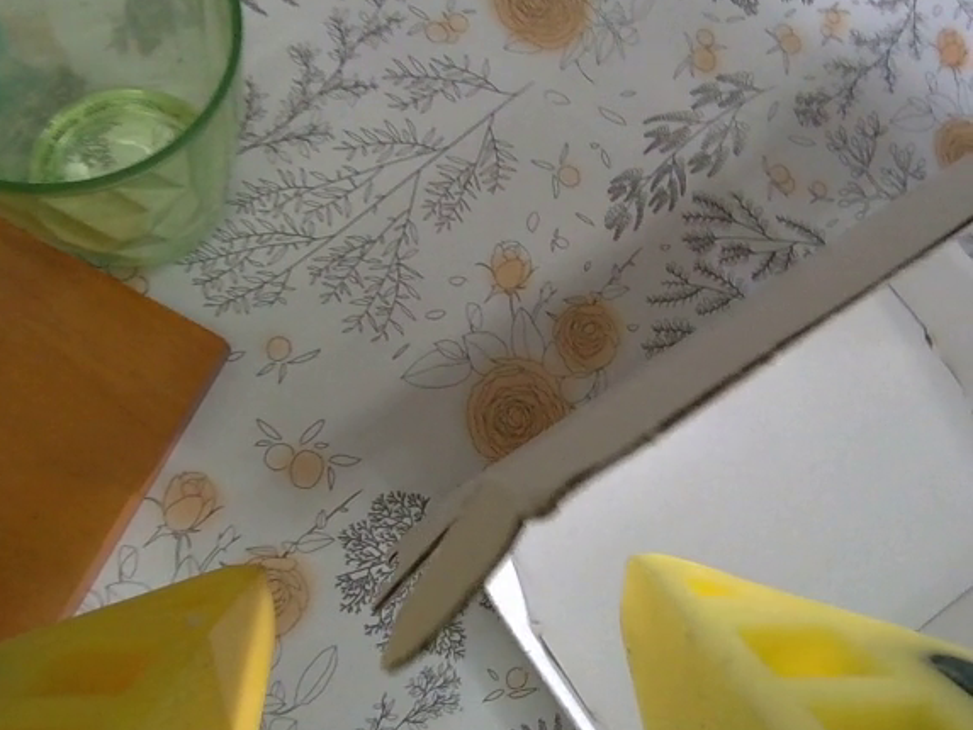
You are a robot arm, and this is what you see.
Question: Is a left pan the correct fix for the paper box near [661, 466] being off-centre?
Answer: no

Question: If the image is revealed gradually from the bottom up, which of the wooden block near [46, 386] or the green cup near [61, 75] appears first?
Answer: the wooden block

